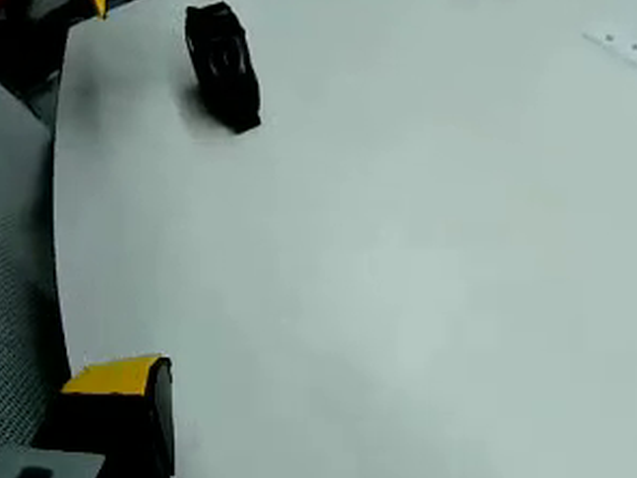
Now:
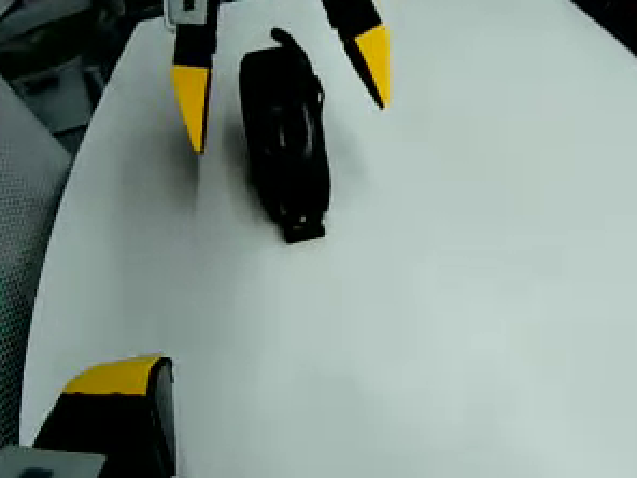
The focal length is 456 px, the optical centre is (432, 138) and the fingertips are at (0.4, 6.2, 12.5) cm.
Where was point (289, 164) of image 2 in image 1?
[230, 78]
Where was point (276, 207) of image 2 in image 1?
[223, 114]
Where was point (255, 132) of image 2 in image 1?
[201, 57]
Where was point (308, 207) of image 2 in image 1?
[245, 108]
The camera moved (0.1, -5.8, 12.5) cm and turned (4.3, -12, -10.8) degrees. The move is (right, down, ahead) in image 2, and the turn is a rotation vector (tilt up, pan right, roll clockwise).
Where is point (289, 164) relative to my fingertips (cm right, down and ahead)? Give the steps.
Match in image 1: (230, 78)
Lens distortion: too large to triangulate
Depth by eye ≈ 24.5 cm
Right of the camera ≈ -8.0 cm
Down from the camera ≈ 1.4 cm
Offset = (right, down, depth) - fingertips = (-8.0, 1.4, 24.5) - (0.4, 6.2, 12.5) = (-8.4, -4.8, 12.0) cm
Between the fingers? no
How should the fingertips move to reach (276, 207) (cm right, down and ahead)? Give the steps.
Match in image 1: (223, 114)
Lens distortion: too large to triangulate
Depth by eye ≈ 25.5 cm
Right of the camera ≈ -9.2 cm
Down from the camera ≈ 4.0 cm
Offset = (right, down, depth) - fingertips = (-9.2, 4.0, 25.5) - (0.4, 6.2, 12.5) = (-9.6, -2.2, 13.0) cm
Between the fingers? no
